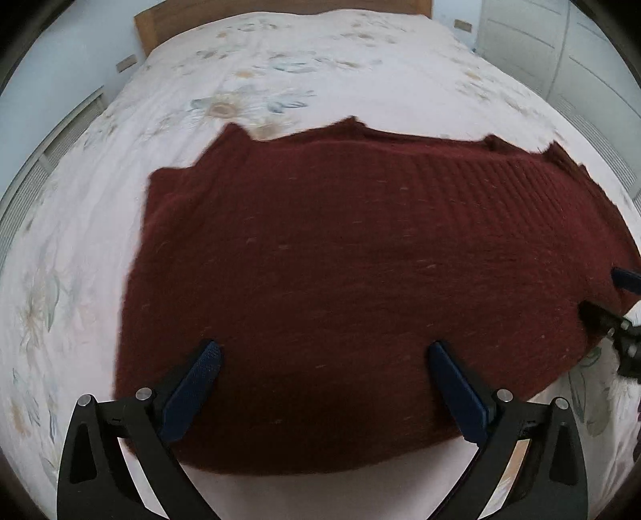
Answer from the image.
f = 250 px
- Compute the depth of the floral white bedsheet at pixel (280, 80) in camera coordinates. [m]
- 0.322 m
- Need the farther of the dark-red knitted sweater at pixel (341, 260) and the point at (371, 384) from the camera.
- the dark-red knitted sweater at pixel (341, 260)
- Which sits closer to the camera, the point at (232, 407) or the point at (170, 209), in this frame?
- the point at (232, 407)
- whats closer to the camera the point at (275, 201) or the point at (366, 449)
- the point at (366, 449)
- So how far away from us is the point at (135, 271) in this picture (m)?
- 0.119 m
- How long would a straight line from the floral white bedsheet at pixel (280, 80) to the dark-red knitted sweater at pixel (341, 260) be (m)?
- 0.380 m
